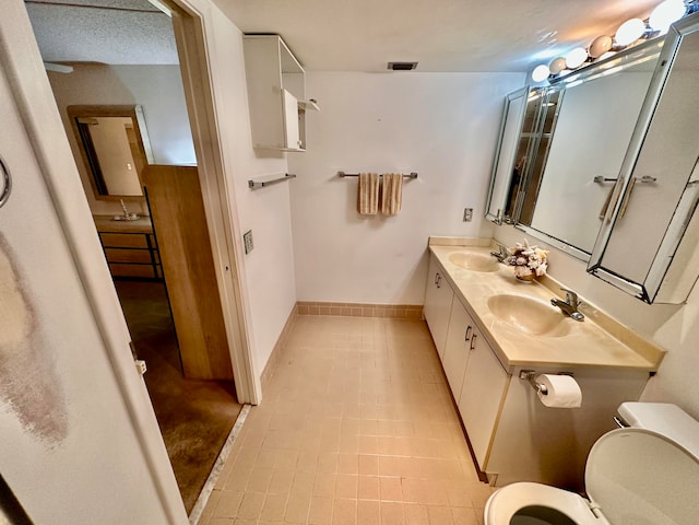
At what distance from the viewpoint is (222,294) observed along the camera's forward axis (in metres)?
1.57

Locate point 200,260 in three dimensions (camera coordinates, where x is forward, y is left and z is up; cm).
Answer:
(174, 95, 1)

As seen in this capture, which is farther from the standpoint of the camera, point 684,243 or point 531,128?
point 531,128

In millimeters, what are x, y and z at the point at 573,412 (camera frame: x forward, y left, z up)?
(1214, -1003, -671)

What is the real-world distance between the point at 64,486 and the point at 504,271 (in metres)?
2.31

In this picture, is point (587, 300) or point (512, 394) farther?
point (587, 300)

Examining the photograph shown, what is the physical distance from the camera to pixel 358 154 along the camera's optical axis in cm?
239

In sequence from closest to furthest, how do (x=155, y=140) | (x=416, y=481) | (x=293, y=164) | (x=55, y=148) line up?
(x=55, y=148), (x=416, y=481), (x=293, y=164), (x=155, y=140)

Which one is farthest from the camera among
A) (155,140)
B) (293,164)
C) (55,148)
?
(155,140)

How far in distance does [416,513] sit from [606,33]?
263 cm

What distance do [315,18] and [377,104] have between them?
1.00m

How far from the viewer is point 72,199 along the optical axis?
0.59 metres

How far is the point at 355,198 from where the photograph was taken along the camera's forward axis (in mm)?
2523

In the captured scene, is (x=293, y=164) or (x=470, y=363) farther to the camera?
(x=293, y=164)

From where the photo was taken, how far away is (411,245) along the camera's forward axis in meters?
2.65

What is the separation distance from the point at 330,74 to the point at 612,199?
206cm

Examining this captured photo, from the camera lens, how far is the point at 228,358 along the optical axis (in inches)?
78.9

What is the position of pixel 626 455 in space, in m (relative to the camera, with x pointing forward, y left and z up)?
(0.92, -0.94, -0.66)

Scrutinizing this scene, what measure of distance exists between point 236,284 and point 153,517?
3.21 feet

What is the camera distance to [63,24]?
68.3 inches

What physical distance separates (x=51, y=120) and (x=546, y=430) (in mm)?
1976

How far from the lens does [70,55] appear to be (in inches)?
94.0

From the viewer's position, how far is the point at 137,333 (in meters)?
2.58
